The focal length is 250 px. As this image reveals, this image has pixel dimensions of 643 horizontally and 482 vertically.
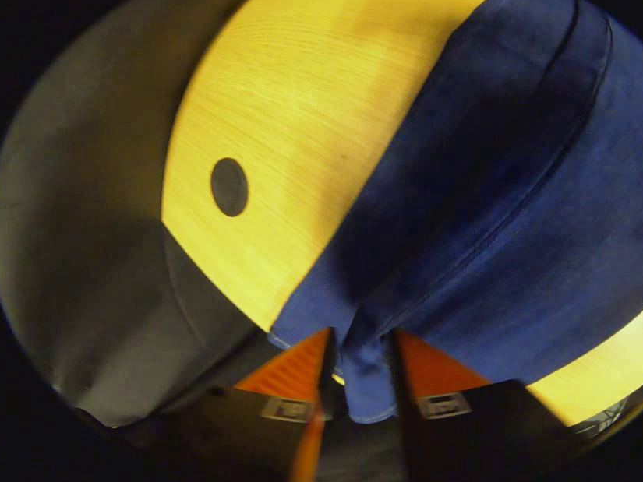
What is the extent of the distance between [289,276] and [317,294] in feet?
0.083

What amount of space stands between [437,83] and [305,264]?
0.148m

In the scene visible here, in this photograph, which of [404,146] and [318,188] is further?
[318,188]

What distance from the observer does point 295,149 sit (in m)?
0.142

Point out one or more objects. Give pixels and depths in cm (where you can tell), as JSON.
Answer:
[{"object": "yellow wooden tabletop", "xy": [293, 127], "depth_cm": 13.7}, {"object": "dark booth wall", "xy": [83, 244]}, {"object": "blue jeans", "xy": [519, 205], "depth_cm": 8.7}]

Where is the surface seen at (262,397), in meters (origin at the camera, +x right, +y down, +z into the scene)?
(-0.023, 0.062, 0.070)

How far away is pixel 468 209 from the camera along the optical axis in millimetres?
102

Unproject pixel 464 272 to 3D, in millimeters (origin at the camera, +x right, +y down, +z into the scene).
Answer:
(73, 20, 113)

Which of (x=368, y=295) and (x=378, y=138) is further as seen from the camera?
(x=368, y=295)

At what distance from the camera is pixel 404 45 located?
3.47 inches

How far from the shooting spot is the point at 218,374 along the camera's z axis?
42.8 cm

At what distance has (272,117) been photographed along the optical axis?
14.1 centimetres

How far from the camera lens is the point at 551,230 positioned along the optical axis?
0.279 feet

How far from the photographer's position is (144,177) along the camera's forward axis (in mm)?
199

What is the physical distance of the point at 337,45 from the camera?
0.104 m

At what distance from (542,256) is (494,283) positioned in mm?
33

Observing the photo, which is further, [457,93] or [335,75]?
[335,75]

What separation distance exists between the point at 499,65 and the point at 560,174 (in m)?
0.069
